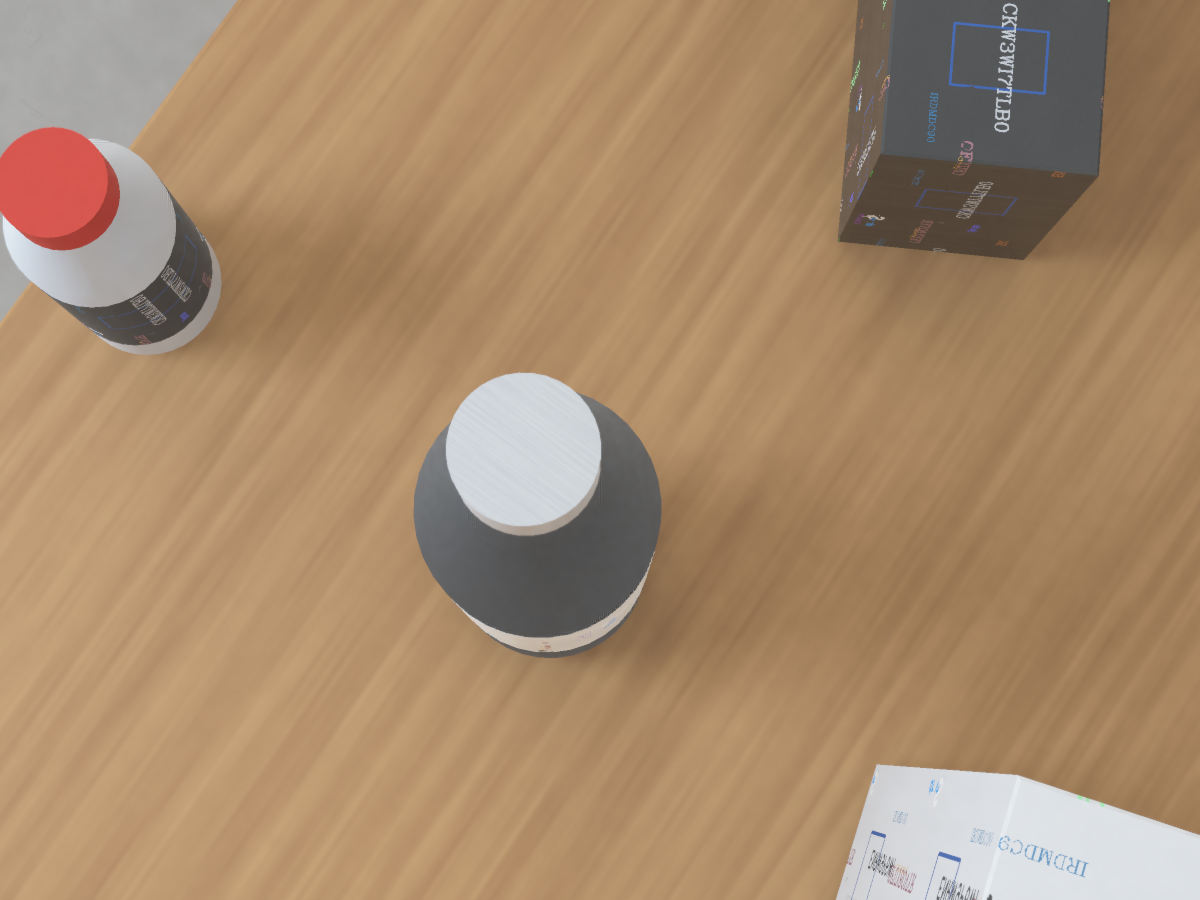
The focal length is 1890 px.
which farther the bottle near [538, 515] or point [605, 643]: point [605, 643]
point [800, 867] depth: 0.580 m
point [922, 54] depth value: 0.522 m
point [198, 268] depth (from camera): 0.573 m
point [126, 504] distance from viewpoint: 0.596 m
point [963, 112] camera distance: 0.520 m
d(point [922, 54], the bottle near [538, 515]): 0.224 m
